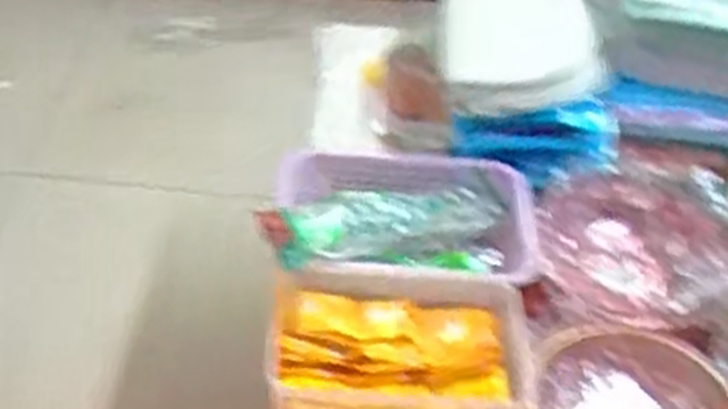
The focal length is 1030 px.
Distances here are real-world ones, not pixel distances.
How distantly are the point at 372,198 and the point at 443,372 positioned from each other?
26.4 cm

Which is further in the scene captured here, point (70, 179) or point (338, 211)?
point (70, 179)

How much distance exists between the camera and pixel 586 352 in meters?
1.159

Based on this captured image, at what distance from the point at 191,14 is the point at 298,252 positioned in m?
1.543

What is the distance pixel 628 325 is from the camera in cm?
118.0

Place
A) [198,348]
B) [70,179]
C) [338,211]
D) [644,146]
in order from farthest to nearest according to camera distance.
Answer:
[70,179]
[198,348]
[644,146]
[338,211]

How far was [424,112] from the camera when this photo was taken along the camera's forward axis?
60.28 inches

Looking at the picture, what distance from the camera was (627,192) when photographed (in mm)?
1399

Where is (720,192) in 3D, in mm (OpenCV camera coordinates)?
(457, -15, 1348)

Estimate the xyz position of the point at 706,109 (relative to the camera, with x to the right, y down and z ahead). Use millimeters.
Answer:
(473, -132, 1448)

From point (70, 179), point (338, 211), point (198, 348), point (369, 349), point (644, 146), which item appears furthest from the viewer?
point (70, 179)

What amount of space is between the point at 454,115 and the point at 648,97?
282 mm

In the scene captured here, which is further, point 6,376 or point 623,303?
point 6,376

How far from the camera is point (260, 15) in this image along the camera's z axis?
2.562 m

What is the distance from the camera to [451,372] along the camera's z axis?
44.01 inches

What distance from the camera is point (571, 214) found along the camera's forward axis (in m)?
1.341

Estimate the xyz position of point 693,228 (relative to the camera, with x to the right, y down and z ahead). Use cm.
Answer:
(43.0, 3.1, 137.4)

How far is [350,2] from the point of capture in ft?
9.267

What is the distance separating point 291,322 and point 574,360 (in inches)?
12.45

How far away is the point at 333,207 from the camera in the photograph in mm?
1261

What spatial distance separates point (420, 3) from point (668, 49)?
1431 mm

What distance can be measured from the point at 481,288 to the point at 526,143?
0.941 feet

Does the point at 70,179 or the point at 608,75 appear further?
the point at 70,179
